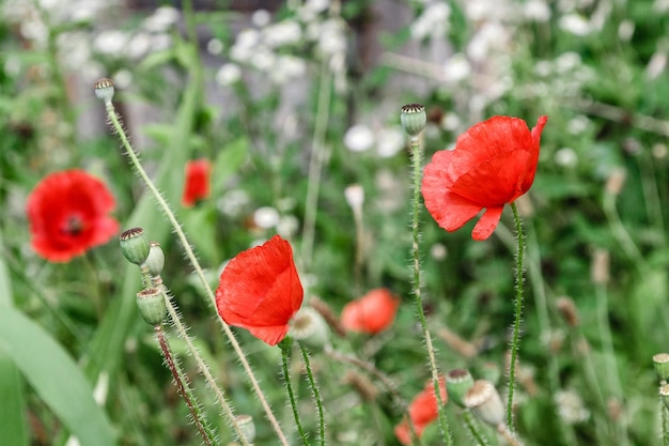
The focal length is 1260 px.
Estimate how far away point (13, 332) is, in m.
0.705
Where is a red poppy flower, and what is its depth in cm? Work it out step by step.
Position in the image: (482, 173)
Edges: (435, 219), (546, 117)
Size in pixels = sqrt((546 - 435)**2 + (219 - 117)**2) = 151 px
True size ~ 6.4 cm
Depth = focal length * true size / size in pixels = 1260 * 6.4 / 151 = 53.4 cm
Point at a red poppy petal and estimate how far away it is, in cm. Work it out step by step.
Position in the image: (261, 290)
Edges: (251, 333), (275, 235)
Size in pixels = sqrt((275 - 251)**2 + (333 - 235)**2) = 101 px
True size ~ 4.0 cm
Depth = focal length * true size / size in pixels = 1260 * 4.0 / 101 = 49.9 cm
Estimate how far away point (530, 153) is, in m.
0.532
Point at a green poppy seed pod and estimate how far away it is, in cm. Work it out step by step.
Position in the image: (485, 402)
Edges: (472, 384), (499, 424)
Size in pixels = sqrt((499 - 472)**2 + (424 - 384)**2) = 48 px
True size ~ 1.9 cm
Depth = focal length * true size / size in pixels = 1260 * 1.9 / 48 = 49.9 cm
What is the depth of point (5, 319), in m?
0.710
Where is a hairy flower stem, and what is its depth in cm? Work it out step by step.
Position in the image: (517, 313)
Edges: (511, 429), (515, 204)
Size in pixels = sqrt((515 - 511)**2 + (429 - 204)**2) = 225 px
True size ~ 9.7 cm
Depth = focal length * true size / size in pixels = 1260 * 9.7 / 225 = 54.3 cm
